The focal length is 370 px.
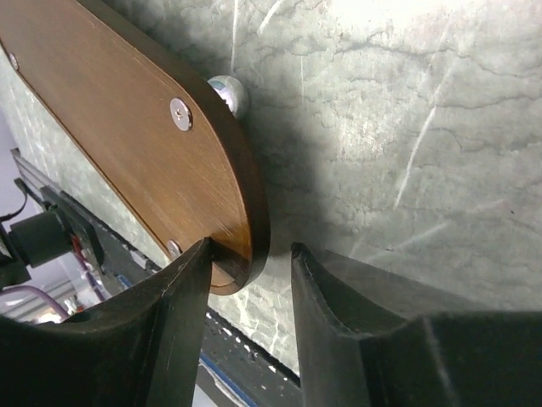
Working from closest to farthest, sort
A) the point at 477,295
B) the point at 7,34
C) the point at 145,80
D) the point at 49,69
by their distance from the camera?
the point at 477,295, the point at 145,80, the point at 49,69, the point at 7,34

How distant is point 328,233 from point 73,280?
771 millimetres

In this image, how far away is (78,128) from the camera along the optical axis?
22.0 centimetres

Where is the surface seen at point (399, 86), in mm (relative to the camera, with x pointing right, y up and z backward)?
(33, 30, -94)

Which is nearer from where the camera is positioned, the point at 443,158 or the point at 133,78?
the point at 443,158

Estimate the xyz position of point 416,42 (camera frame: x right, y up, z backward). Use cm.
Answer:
(3.4, 3.8, -8.7)

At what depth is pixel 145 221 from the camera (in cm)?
19.7

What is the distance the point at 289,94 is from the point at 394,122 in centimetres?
3.8

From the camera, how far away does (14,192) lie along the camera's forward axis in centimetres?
69.2

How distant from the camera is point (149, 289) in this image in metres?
0.092

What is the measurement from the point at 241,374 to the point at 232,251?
0.519ft

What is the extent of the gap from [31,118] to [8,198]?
12.95 inches

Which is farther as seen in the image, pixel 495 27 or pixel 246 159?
pixel 246 159

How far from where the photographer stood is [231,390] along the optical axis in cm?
27.7

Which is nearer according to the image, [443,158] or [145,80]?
[443,158]

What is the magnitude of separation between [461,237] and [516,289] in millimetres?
18

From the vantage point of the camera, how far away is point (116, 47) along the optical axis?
0.137 metres

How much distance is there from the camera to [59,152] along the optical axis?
1.315ft

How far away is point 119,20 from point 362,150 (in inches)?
4.23

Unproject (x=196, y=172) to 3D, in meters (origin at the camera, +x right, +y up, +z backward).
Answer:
(-0.027, 0.011, -0.132)

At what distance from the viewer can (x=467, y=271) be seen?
3.98 inches

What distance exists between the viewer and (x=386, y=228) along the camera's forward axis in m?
0.116

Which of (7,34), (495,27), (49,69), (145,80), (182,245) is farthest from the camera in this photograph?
(7,34)
